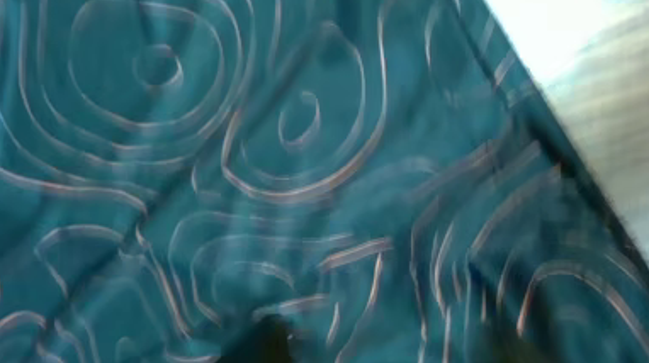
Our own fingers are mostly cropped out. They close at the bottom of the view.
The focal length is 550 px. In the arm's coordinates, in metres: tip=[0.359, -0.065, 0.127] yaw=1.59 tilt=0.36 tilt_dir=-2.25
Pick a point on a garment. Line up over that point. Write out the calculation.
Garment: at (226, 136)
Where the gripper would land: (474, 167)
Gap right in the image ≈ -0.114 m
Gap up in the image ≈ 0.006 m
Image right, in the arm's axes = (cos(yaw), sin(yaw)) = (cos(1.59), sin(1.59)) = (-0.019, 1.000)
Image up, in the arm's axes = (-sin(yaw), cos(yaw)) = (-1.000, -0.019)
Move = gap right × image right + gap up × image up = -0.114 × (-0.019, 1.000) + 0.006 × (-1.000, -0.019) = (-0.004, -0.114) m
Goal = tip + move = (0.359, -0.065) + (-0.004, -0.114) = (0.355, -0.179) m
Distance to move = √((-0.004)² + (-0.114)²) = 0.114 m
Lined up before the move (within 0.02 m)? 0.114 ≥ 0.02, so no
